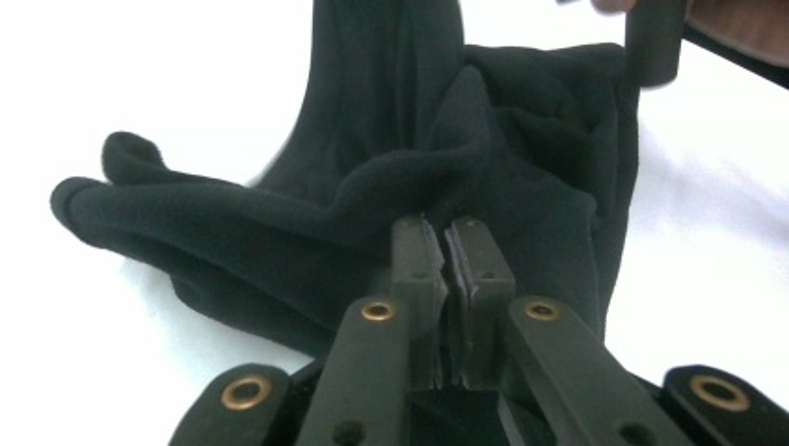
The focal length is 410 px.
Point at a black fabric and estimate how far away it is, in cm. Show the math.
Position in the image: (544, 142)
Edge pixels: (106, 177), (633, 177)
Size in the image = 633 − 106 = 527 px
Real size ≈ 27.6 cm
Distance from the camera = focal length × real size / size in the image = 410 × 27.6 / 527 = 21.5 cm
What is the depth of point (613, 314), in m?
0.212
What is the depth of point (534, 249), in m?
0.157
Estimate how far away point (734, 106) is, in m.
0.335
